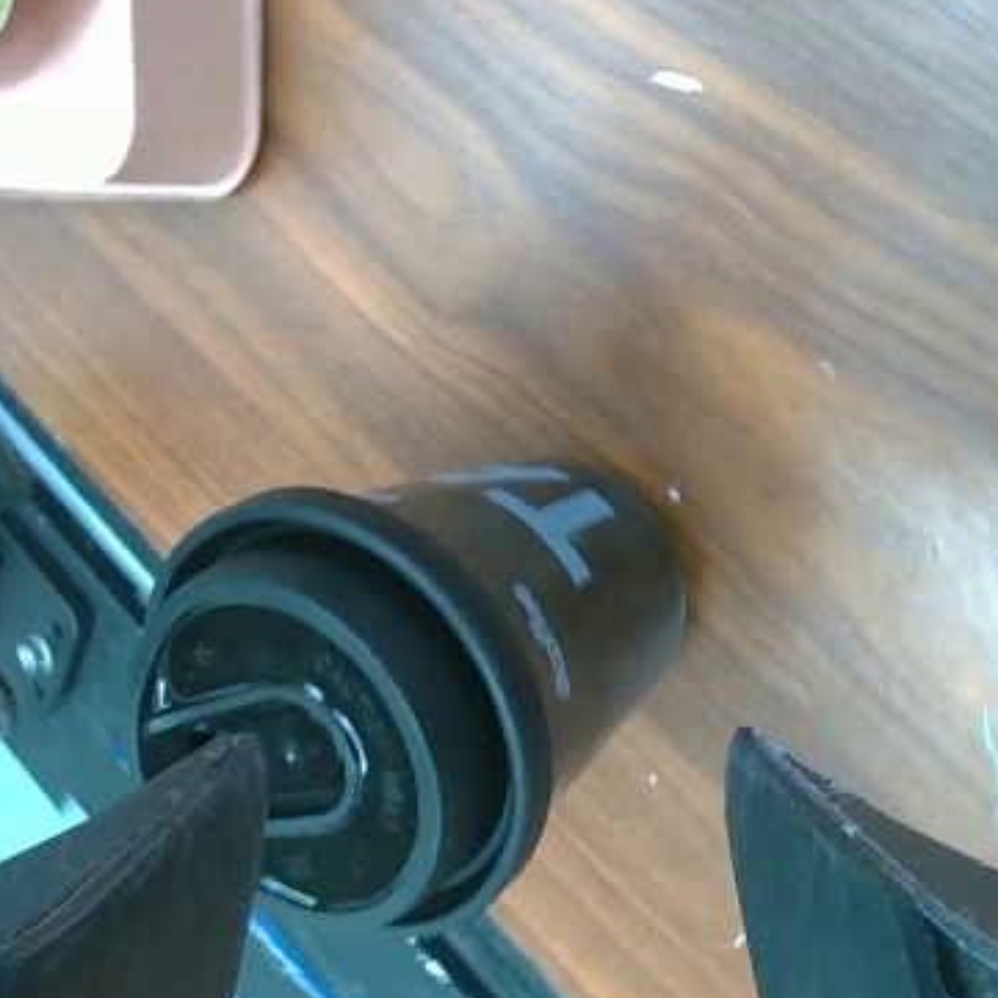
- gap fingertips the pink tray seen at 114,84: 21 centimetres.
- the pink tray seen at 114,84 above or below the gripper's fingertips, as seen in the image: Above.
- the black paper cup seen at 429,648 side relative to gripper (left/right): Left.
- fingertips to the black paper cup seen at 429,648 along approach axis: 3 centimetres.
